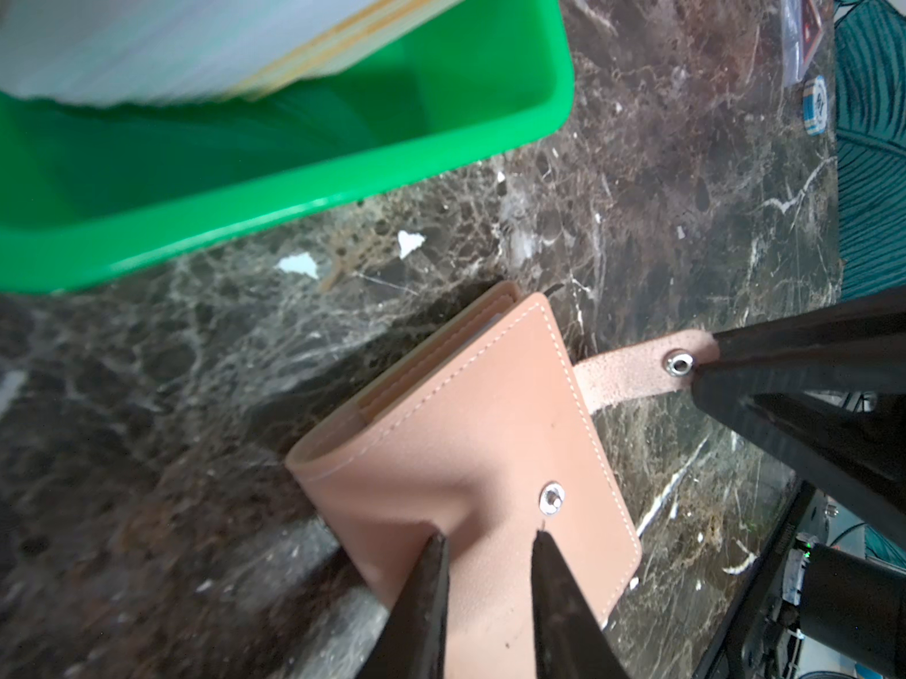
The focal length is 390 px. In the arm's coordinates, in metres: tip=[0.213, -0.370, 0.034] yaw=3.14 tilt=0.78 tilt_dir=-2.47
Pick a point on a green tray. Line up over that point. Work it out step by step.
Green tray: pixel (80, 195)
Spot straight below the gripper: (469, 547)
Gap right in the image ≈ -0.070 m
Gap up in the image ≈ 0.074 m
Image right, in the arm's axes = (cos(yaw), sin(yaw)) = (cos(3.14), sin(3.14)) = (-1.000, 0.002)
Image up, in the arm's axes = (-sin(yaw), cos(yaw)) = (-0.002, -1.000)
Move = gap right × image right + gap up × image up = -0.070 × (-1.000, 0.002) + 0.074 × (-0.002, -1.000) = (0.070, -0.074) m
Goal = tip + move = (0.213, -0.370) + (0.070, -0.074) = (0.283, -0.444) m
Length of the move = √(0.070² + (-0.074)²) = 0.102 m
Lined up before moving (within 0.02 m)? 0.102 ≥ 0.02, so no
